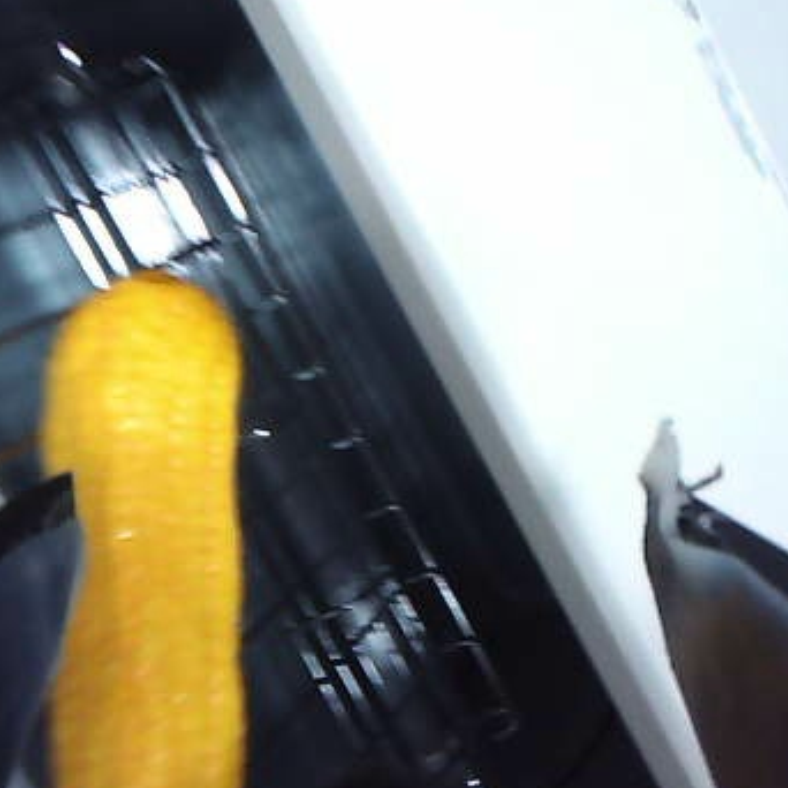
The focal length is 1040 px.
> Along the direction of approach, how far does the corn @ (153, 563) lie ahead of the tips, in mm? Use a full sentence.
The axial distance from the jaws to the corn @ (153, 563) is 57 millimetres.
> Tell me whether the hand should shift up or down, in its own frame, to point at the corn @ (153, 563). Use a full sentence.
In the tool frame, pointing straight at the corn @ (153, 563) requires the gripper to move down.
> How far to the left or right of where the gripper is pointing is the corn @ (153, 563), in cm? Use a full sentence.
To be in line with the corn @ (153, 563), the fingertips should slide 4.3 centimetres to the left.
